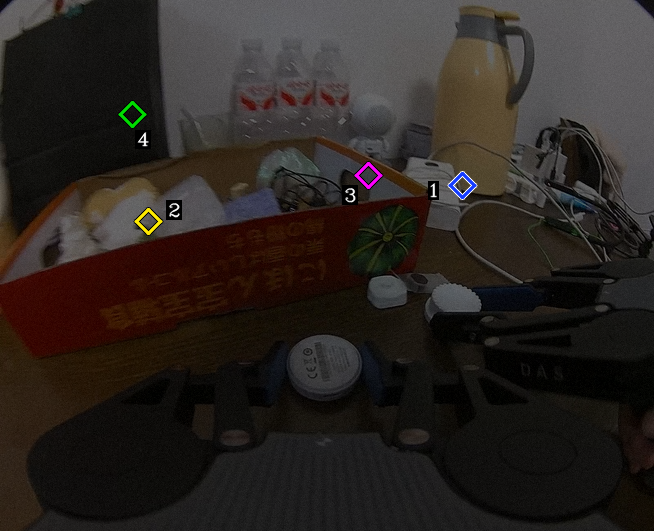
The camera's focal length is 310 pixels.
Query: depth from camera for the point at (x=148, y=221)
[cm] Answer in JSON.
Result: {"value_cm": 24.6}
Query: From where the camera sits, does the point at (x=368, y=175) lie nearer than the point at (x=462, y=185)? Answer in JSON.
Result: {"value": true}
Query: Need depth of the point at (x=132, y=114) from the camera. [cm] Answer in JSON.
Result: {"value_cm": 28.3}
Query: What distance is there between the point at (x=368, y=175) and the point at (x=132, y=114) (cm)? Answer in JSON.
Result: {"value_cm": 29.7}
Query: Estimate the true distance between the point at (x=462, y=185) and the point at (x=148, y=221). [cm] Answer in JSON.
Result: {"value_cm": 42.1}
